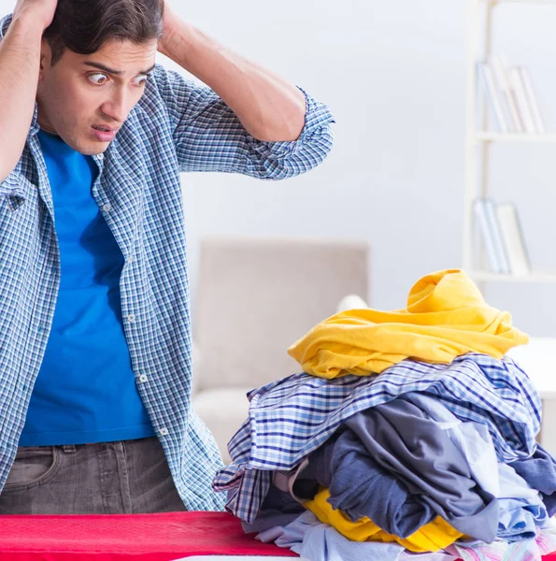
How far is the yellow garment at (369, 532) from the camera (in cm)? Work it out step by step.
Endpoints: (303, 503), (459, 539)
True size ≈ 25.0 cm
Size in the image = √((459 − 303)² + (539 − 503)²) = 160 px
Focal length ≈ 1840 px
Distance from the camera = focal length × true size / size in the image = 1840 × 25.0 / 160 = 287.5 cm
